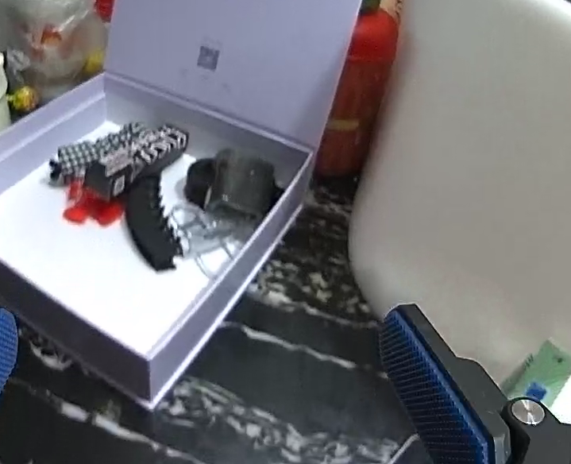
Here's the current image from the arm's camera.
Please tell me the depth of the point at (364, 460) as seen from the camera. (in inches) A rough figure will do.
Its depth is about 11 in.
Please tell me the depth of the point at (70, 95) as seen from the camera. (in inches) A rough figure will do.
Its depth is about 16 in.
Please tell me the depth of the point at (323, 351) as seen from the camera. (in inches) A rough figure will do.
Its depth is about 13 in.
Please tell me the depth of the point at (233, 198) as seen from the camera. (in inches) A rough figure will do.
Its depth is about 14 in.
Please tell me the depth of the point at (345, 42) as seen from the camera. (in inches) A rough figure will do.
Its depth is about 14 in.
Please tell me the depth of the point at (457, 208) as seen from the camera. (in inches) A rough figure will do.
Its depth is about 11 in.
